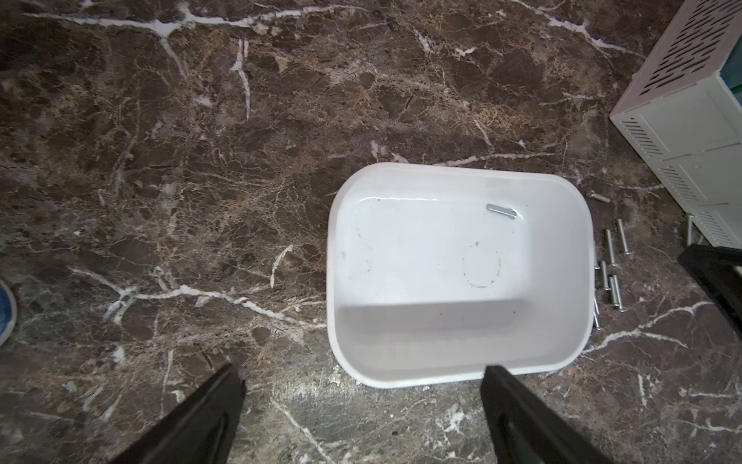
Looking through the camera, the screw at pixel (619, 223) is about 329 mm away.
Taken left-right from the claw, the screw at pixel (619, 223) is located 326 mm right.
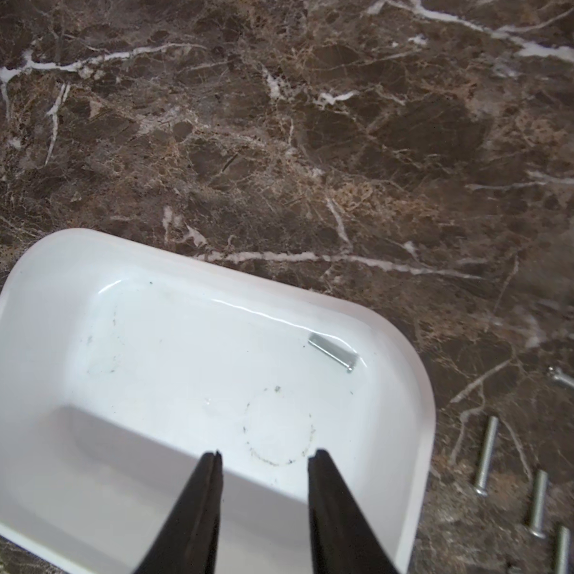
Looking through the camera, the screw at pixel (494, 419) is about 195 mm away.
Taken left-right from the claw, the screw at pixel (494, 419) is located 141 mm right.
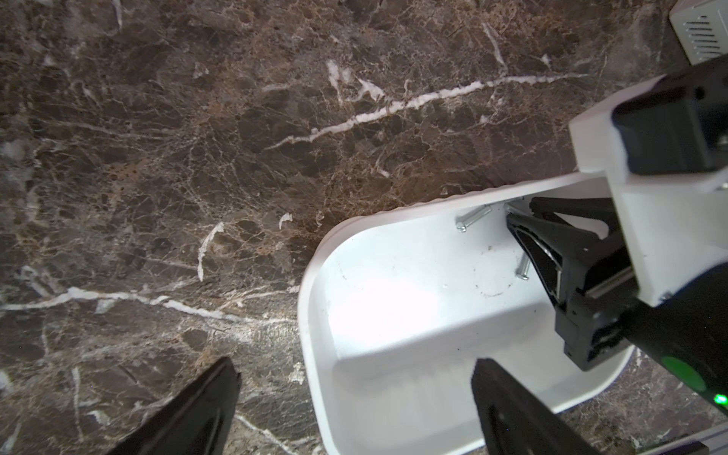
Looking through the camera, the screw at pixel (461, 225) is about 216 mm away.
Taken left-right from the claw, the screw at pixel (461, 225) is located 89 mm right.
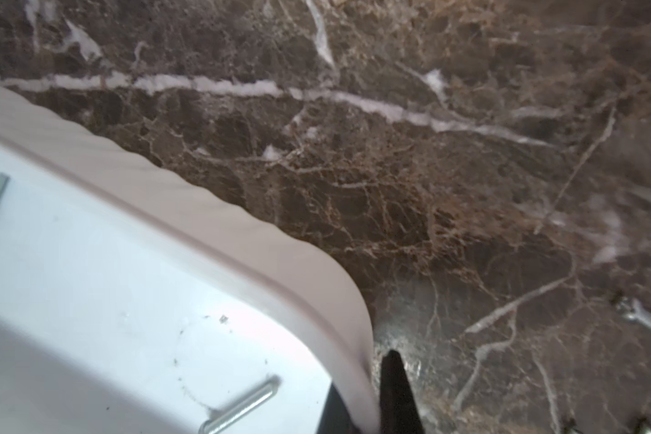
Looking through the camera, the screw at pixel (629, 307) is about 113 mm away.
Taken left-right from the claw, the screw at pixel (629, 307) is located 99 mm right.
